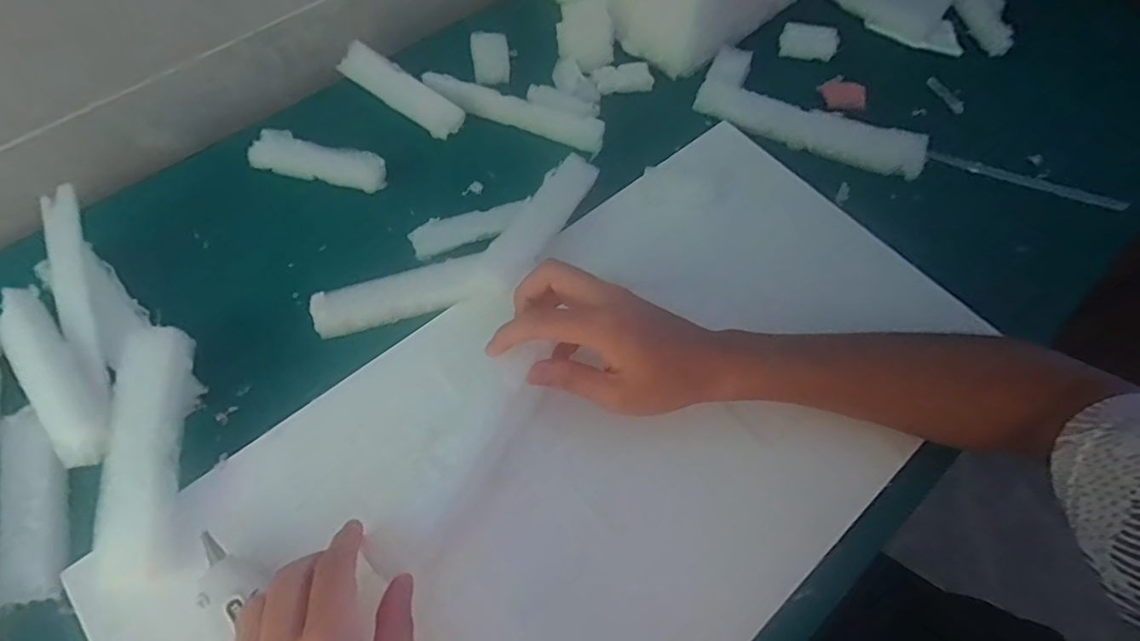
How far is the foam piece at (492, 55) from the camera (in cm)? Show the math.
Edges: (490, 32), (490, 85)
Physical span ≈ 5.2 cm
Span in the image = 85 - 32 = 53 px
Focal length ≈ 570 px
Distance from the camera = focal length · physical span / span in the image = 570 · 5.2 / 53 = 55.9 cm
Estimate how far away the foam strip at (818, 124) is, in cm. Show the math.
Edges: (705, 76), (924, 166)
Physical span ≈ 22.2 cm
Span in the image = √((924 - 705)² + (166 - 76)²) = 237 px
Distance from the camera = focal length · physical span / span in the image = 570 · 22.2 / 237 = 53.4 cm
